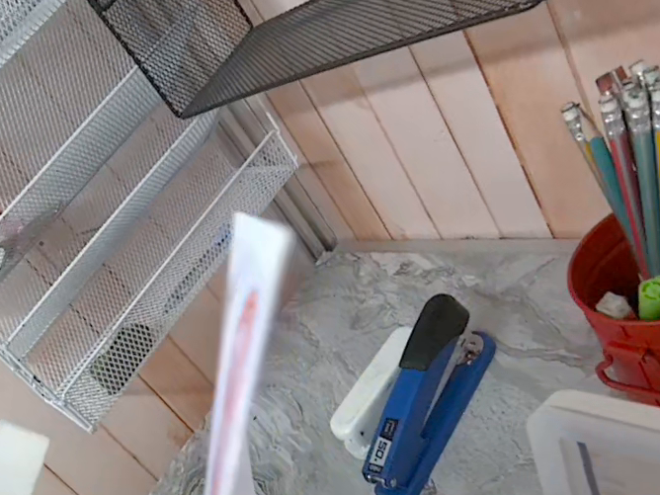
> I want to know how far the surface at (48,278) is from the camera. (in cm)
59.3 centimetres
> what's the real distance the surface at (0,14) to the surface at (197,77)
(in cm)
17.0 centimetres
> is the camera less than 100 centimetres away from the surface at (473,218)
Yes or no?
yes
